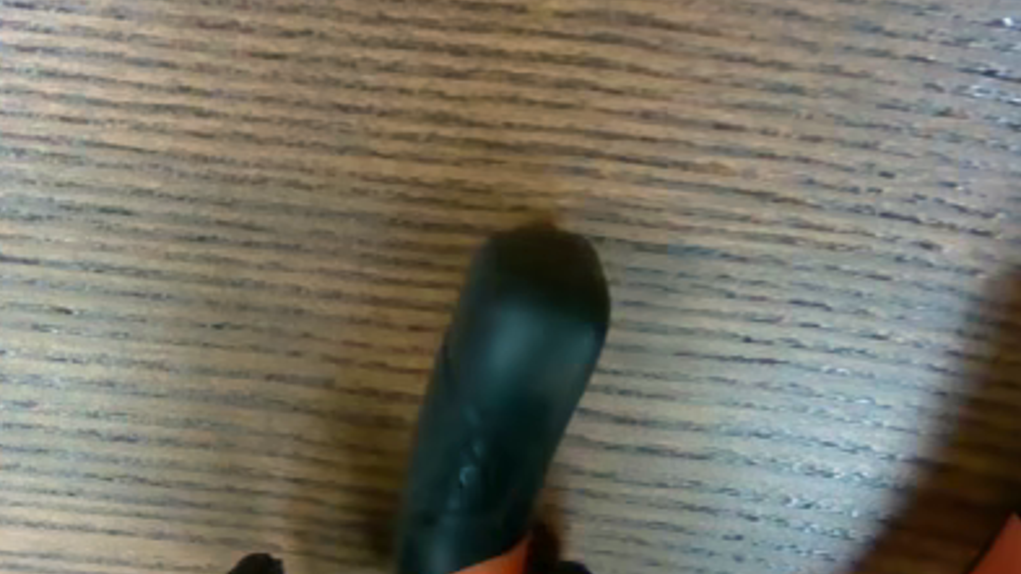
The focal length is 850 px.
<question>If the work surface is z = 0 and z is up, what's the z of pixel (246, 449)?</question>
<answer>0.000 meters.</answer>
